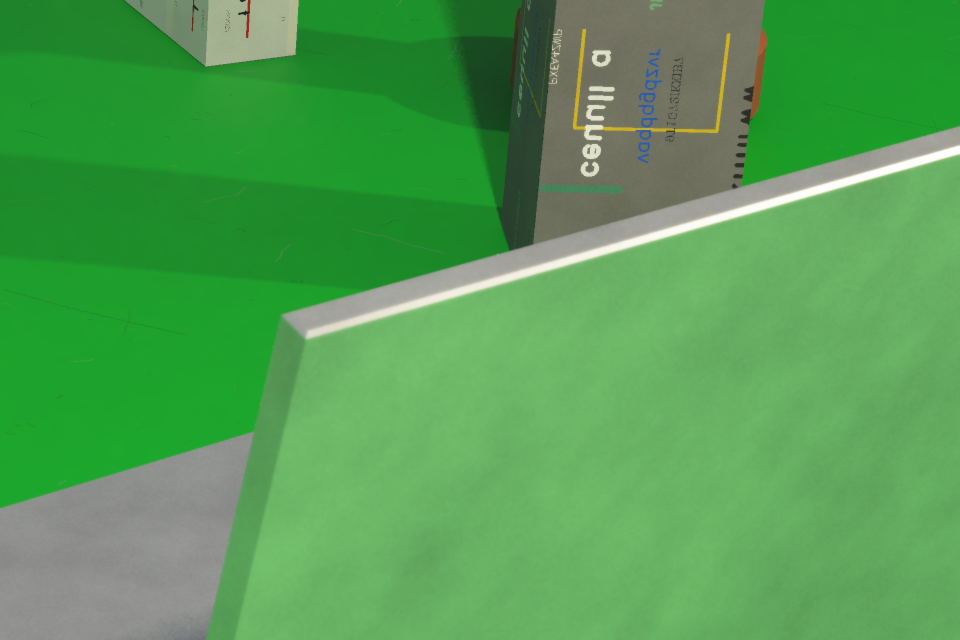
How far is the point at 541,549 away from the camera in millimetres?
706

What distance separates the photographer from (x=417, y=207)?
1.222 meters

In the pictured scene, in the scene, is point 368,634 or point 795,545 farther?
point 795,545

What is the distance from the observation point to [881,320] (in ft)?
2.428

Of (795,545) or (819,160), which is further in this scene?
(819,160)

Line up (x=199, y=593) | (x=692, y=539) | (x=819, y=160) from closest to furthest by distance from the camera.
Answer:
(x=692, y=539) → (x=199, y=593) → (x=819, y=160)

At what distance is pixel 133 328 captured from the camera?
3.649ft

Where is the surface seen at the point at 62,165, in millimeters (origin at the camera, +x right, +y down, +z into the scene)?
(-156, -58, 1230)

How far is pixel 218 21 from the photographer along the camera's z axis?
132.3 centimetres

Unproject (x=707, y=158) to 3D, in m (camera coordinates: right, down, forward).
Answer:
(0.078, -0.056, 1.138)

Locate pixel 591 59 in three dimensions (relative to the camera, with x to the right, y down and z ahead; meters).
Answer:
(0.038, -0.088, 1.116)

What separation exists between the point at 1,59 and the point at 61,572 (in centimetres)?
42.4

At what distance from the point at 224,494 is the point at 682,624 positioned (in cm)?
25.7

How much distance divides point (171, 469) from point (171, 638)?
3.84 inches

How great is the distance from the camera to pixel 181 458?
100.8cm

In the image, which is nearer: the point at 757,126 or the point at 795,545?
the point at 795,545

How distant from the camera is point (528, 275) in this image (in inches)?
25.34

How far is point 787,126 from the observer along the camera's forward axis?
132.4 centimetres

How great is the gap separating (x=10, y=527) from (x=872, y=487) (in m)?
0.292

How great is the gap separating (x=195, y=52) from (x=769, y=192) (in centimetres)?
67.7

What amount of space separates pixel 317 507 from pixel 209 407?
0.424 m

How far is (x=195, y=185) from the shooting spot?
122.4 cm

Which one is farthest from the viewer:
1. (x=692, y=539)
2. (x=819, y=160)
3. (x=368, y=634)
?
(x=819, y=160)
